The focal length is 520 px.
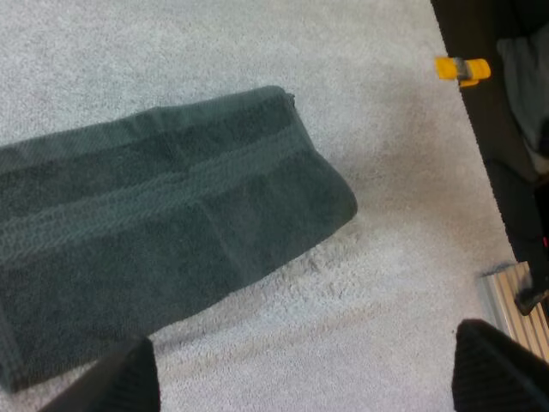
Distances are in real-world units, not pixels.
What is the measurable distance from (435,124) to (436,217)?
0.113 m

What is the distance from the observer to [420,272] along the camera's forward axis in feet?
1.669

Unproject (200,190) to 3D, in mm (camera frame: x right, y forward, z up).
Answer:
(-60, 364, 17)

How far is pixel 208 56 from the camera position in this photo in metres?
0.403

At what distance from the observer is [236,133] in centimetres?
39.9

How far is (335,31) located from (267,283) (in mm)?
268

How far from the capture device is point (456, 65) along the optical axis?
0.639 m

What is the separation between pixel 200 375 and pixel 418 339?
0.228 m

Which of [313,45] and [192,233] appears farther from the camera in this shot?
[313,45]

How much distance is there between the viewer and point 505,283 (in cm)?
57.6

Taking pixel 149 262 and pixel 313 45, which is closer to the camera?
pixel 149 262

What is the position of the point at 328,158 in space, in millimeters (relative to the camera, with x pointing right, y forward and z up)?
(38, 465, 51)

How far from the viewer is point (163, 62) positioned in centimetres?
37.5

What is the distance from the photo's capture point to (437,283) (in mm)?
521

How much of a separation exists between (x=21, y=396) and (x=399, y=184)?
14.63 inches

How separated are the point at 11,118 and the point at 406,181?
0.358 meters

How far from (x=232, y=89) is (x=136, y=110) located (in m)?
0.086

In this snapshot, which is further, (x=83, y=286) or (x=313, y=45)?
(x=313, y=45)

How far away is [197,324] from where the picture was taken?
346 mm

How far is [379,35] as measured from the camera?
1.831 feet

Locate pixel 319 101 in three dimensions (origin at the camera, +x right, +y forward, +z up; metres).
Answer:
(0.030, 0.473, 0.103)
